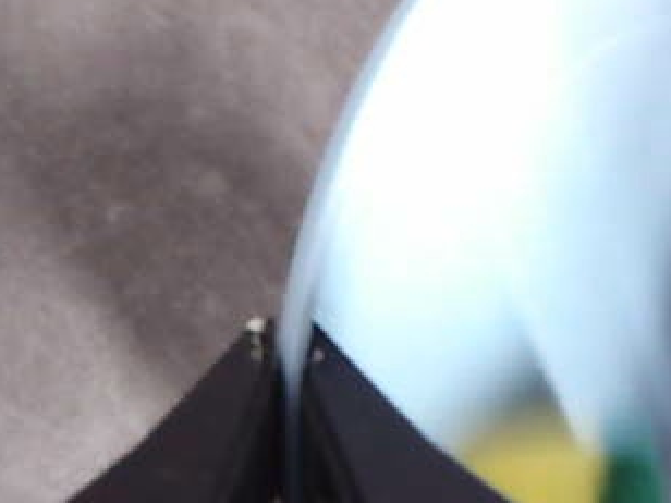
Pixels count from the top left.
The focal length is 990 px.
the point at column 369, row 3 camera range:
31 centimetres
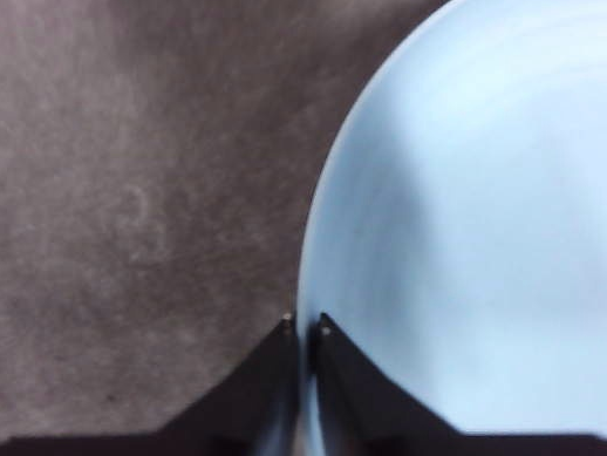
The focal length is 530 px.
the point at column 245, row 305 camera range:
16 centimetres
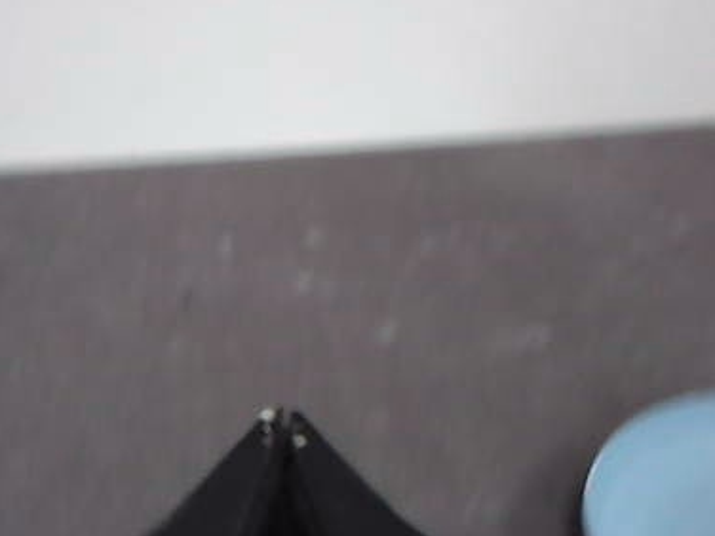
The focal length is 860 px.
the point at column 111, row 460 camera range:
40 centimetres
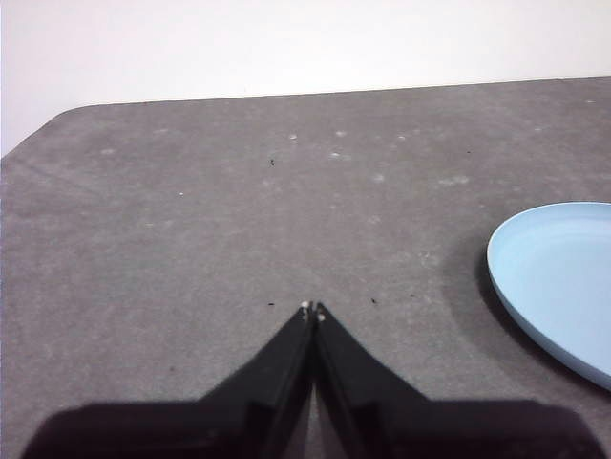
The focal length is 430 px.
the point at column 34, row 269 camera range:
35 centimetres
